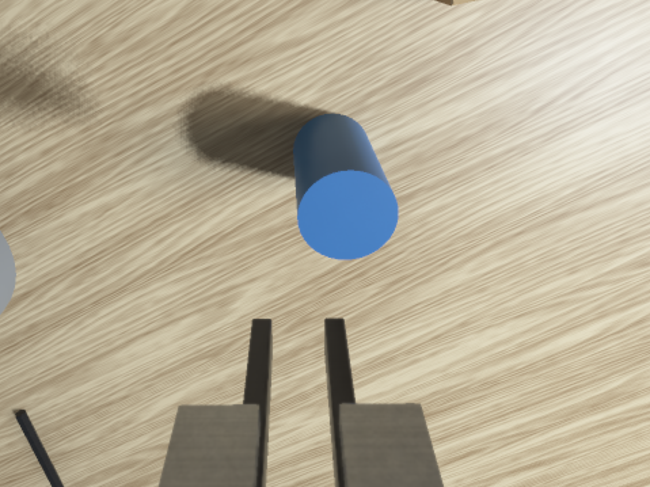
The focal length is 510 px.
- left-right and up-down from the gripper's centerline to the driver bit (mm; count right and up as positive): (-157, -199)
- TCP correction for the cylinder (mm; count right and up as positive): (15, 11)
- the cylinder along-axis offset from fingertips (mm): 61
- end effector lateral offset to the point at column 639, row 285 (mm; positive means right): 187
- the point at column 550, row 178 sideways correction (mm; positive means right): 124
